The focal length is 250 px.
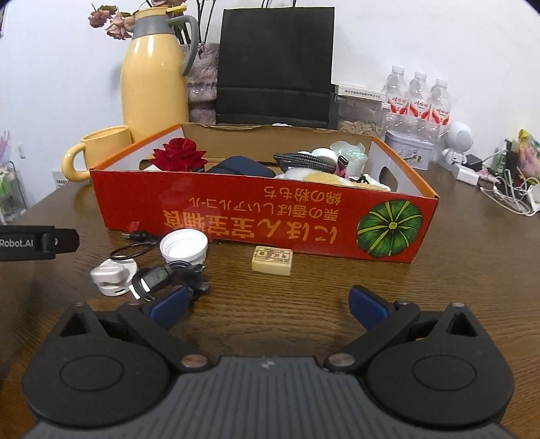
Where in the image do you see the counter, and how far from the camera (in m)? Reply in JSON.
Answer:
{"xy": [303, 297], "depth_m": 0.181}

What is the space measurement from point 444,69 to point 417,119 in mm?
186

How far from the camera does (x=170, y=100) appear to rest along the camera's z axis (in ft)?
1.321

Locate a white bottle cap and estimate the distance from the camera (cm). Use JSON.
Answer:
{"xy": [184, 246], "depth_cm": 20.2}

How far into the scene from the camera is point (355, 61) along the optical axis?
0.501 m

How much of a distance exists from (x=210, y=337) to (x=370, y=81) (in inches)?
25.24

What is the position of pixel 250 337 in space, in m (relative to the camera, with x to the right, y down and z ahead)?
(-0.012, 0.072, 0.151)

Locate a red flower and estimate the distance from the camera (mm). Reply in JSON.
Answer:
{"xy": [178, 155], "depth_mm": 236}

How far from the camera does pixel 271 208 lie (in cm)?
19.8

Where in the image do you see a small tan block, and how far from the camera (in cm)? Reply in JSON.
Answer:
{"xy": [271, 260], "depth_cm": 19.8}

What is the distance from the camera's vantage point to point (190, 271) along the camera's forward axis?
0.173 metres

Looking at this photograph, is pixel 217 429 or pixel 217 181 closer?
pixel 217 429

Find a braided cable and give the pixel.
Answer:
(303, 161)

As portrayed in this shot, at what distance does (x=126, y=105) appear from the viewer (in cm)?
38.5

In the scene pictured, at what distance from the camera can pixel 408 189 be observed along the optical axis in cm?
22.9

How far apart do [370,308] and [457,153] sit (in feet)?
2.099

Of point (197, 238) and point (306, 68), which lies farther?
point (306, 68)

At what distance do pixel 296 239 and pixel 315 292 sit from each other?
49mm

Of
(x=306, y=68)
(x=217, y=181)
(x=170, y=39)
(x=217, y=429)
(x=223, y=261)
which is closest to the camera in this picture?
(x=217, y=429)

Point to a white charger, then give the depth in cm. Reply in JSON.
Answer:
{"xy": [111, 276], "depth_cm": 15.7}

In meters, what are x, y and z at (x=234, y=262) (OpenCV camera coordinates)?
(-0.029, 0.030, 0.211)

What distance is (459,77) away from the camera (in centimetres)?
43.9

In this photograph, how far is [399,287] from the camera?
0.622 ft
